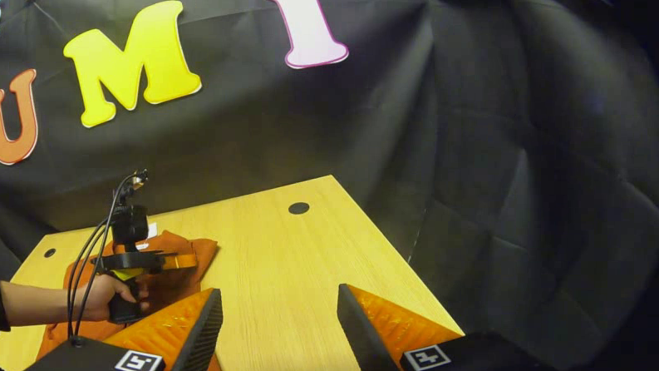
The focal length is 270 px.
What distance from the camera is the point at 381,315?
0.378 feet

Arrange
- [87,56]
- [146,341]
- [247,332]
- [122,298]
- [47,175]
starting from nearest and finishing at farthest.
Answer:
[146,341], [122,298], [247,332], [87,56], [47,175]

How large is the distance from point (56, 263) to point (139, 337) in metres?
0.844

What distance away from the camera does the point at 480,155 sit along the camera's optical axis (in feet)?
2.220

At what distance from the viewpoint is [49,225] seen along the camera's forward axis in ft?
1.844

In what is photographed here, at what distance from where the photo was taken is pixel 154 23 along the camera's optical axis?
45.8cm

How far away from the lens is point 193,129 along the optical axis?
62.0 centimetres

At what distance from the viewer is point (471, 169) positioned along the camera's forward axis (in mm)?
717

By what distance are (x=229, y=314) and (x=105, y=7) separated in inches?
36.45

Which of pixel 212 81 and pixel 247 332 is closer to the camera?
pixel 247 332

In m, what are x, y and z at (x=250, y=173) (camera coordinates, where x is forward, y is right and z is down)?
(0.748, -0.227, -0.040)

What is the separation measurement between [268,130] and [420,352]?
698 mm

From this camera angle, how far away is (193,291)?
42.8 centimetres

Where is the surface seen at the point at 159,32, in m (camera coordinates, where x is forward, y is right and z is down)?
(0.474, -0.408, -0.456)

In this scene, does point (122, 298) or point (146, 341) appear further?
point (122, 298)

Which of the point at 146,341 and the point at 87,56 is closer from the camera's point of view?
the point at 146,341

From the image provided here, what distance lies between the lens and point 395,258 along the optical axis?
49.0 cm

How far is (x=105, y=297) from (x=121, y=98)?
0.563m

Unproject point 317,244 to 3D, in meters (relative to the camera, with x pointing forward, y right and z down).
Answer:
(0.556, -0.022, 0.143)

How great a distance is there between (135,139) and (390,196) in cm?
83.4

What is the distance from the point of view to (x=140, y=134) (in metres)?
0.565

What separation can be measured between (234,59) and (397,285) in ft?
2.231

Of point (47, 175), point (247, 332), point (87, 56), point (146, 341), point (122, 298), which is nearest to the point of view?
point (146, 341)
